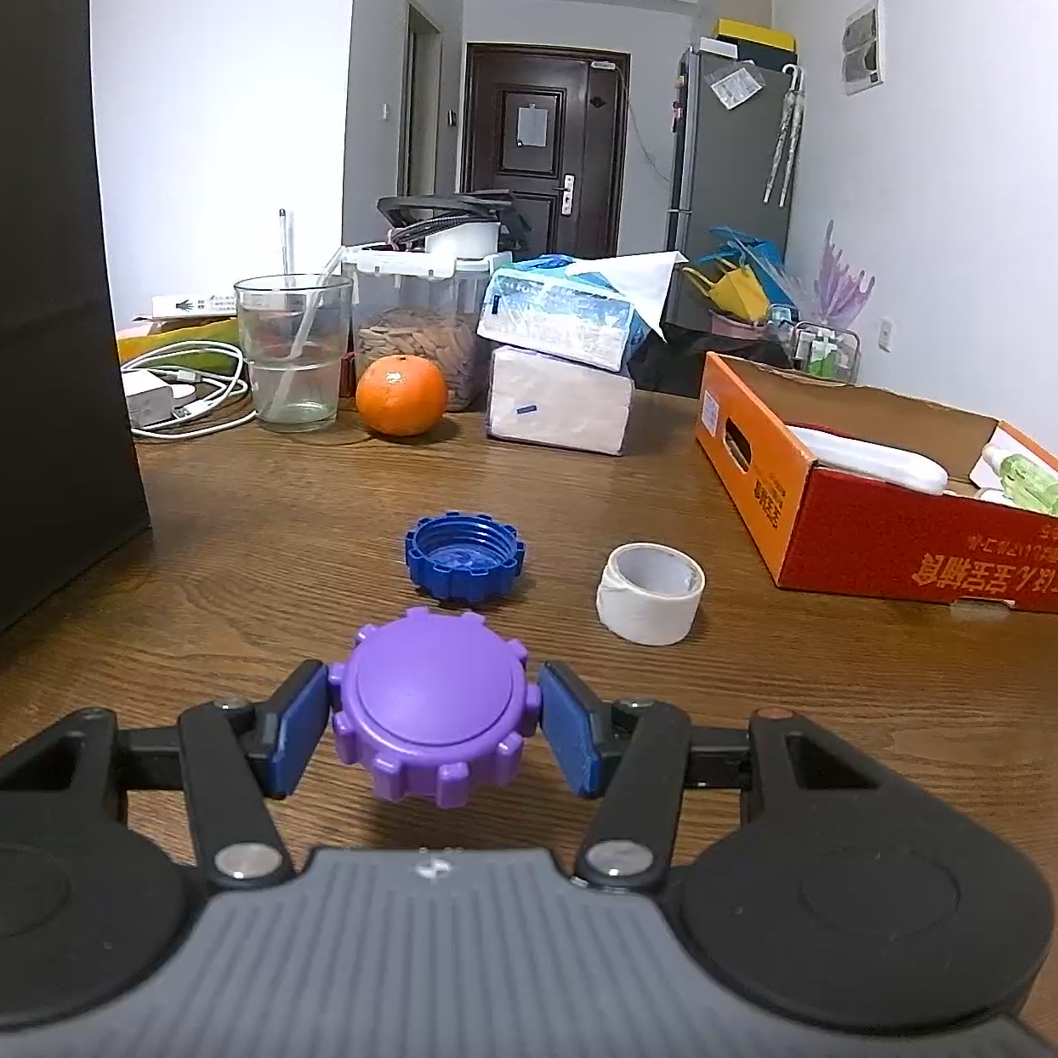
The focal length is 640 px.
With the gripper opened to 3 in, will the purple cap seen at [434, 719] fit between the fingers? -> yes
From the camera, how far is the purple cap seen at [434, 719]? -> about 13.2 cm
